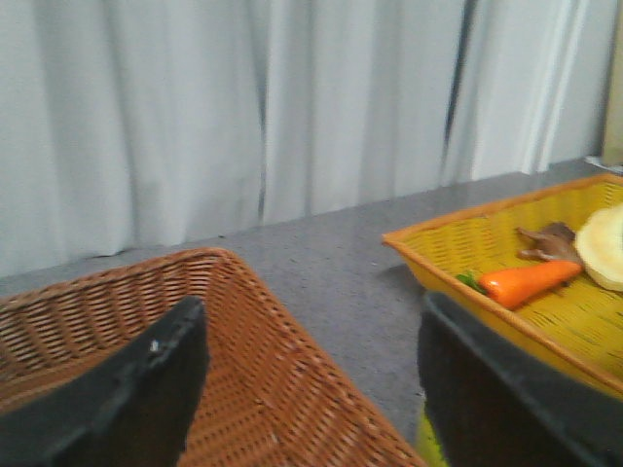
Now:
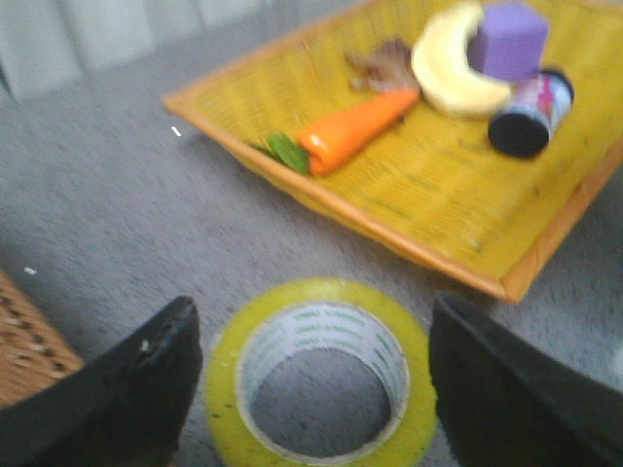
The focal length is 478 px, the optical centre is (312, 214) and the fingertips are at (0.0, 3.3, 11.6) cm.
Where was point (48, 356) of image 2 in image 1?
[324, 365]
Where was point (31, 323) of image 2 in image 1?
[310, 346]
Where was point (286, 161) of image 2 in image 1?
[476, 288]
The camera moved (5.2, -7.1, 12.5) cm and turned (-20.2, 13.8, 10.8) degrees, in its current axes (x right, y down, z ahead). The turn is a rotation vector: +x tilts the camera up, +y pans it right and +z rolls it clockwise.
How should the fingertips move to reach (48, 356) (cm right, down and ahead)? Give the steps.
In image 1: (324, 365)
Lens distortion: small
Corrected for the turn = (324, 365) rotated by (20.2, -13.8, -10.8) degrees = (221, 199)
Parallax in x = 221 - 48 = 173 px
Pixels from centre = 221 - 312 = -91 px
Depth = (focal length * move right - pixels from centre * move ahead) / parallax = (478 * 5.2 - (-91) * 12.5) / 173 = (2485.6 - (-1137.5)) / 173 = 3623.1 / 173 = 20.9 cm
Right of the camera ~ -11.3 cm
Down from the camera ~ 6.2 cm
From the fingertips = (right, down, depth) - fingertips = (-11.3, 6.2, 20.9) - (0.0, 3.3, 11.6) = (-11.3, 2.9, 9.3) cm
Would closing now pinch that exact spot? no
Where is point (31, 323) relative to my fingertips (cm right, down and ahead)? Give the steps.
In image 1: (310, 346)
Lens distortion: small
Corrected for the turn = (310, 346) rotated by (20.2, -13.8, -10.8) degrees = (203, 185)
Parallax in x = 203 - 31 = 172 px
Pixels from centre = 203 - 312 = -109 px
Depth = (focal length * move right - pixels from centre * move ahead) / parallax = (478 * 5.2 - (-109) * 12.5) / 172 = (2485.6 - (-1362.5)) / 172 = 3848.1 / 172 = 22.4 cm
Right of the camera ~ -13.0 cm
Down from the camera ~ 5.1 cm
From the fingertips = (right, down, depth) - fingertips = (-13.0, 5.1, 22.4) - (0.0, 3.3, 11.6) = (-13.0, 1.8, 10.8) cm
Would closing now pinch that exact spot? no
